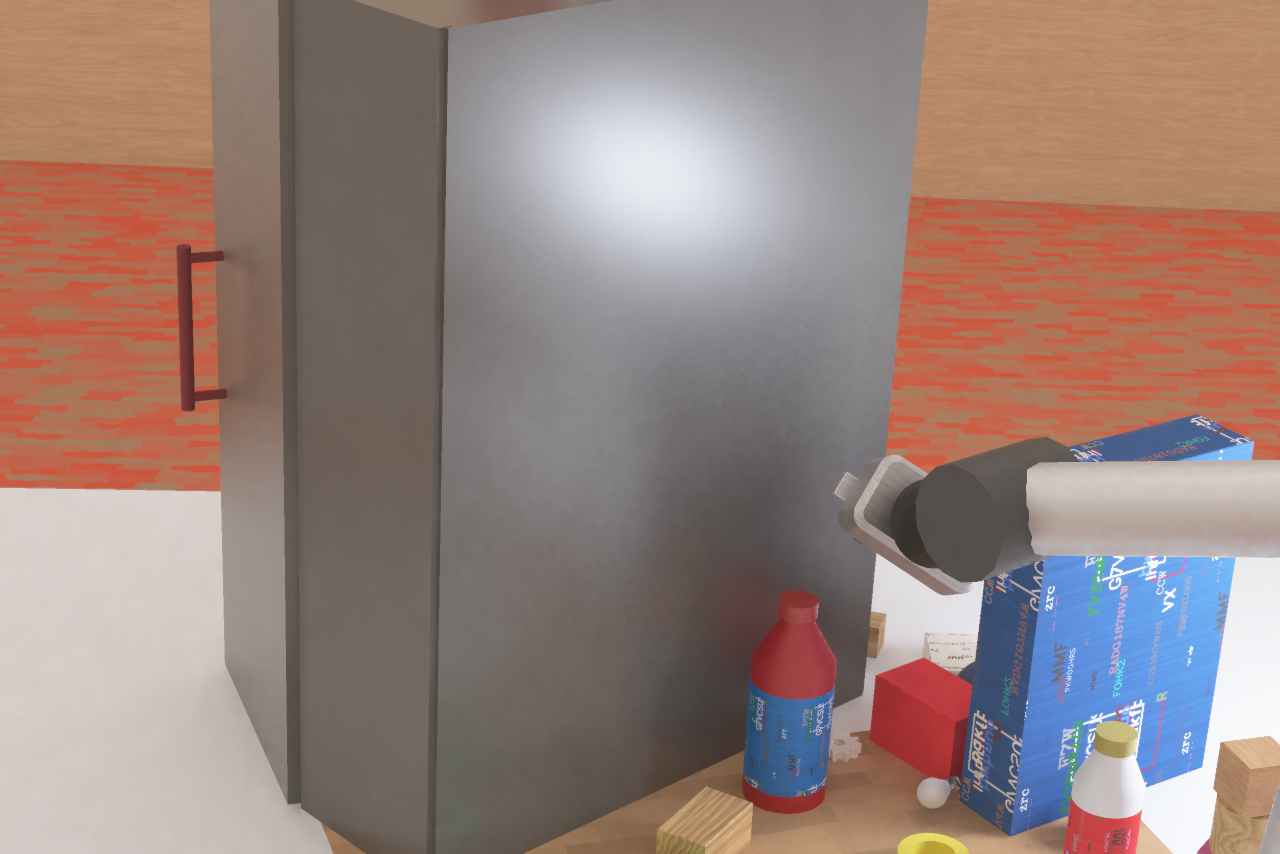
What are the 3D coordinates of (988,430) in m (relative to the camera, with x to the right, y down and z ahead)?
(0.603, 0.006, 4.228)

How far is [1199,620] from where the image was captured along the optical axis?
190.8cm

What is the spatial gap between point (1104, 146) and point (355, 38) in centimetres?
401.9

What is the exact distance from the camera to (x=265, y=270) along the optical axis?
1742 mm

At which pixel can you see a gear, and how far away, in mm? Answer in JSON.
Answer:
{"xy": [843, 746], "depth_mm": 1970}

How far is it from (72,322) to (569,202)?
302.9 cm

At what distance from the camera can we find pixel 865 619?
203.2cm

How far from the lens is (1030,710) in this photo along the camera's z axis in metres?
1.831

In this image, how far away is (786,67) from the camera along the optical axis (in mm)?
1744

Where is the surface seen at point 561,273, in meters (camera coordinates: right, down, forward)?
(-0.053, -0.104, 1.652)

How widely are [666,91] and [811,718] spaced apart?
50.2 centimetres

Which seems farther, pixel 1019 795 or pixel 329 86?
pixel 1019 795

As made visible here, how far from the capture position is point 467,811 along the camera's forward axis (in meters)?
1.761

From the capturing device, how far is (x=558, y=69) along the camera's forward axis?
5.217 ft

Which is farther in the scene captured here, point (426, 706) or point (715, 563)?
point (715, 563)

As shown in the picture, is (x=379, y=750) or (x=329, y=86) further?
(x=379, y=750)

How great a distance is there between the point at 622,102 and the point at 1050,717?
22.86 inches

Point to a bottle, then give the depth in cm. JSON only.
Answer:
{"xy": [790, 711], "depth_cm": 185.2}

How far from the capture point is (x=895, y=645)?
2.150m
